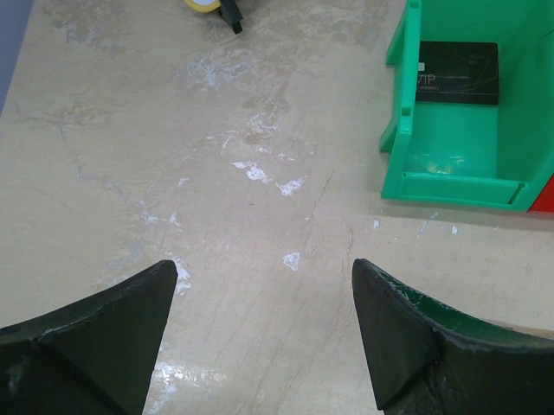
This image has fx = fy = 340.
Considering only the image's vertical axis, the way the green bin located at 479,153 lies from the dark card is down.
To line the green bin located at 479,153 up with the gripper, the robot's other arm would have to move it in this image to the left.
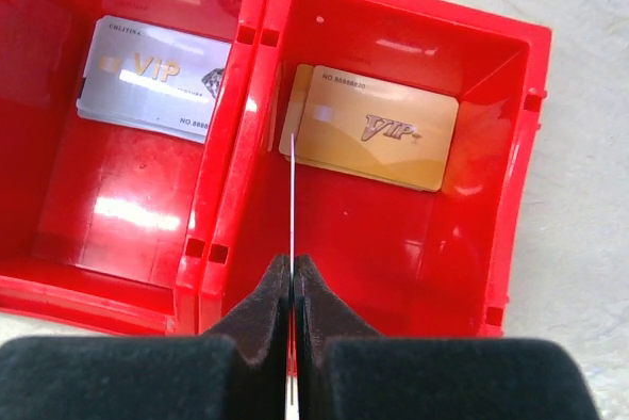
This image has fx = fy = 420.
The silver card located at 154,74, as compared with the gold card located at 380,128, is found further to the left in the image.
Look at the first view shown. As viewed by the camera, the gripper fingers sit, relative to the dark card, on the left.
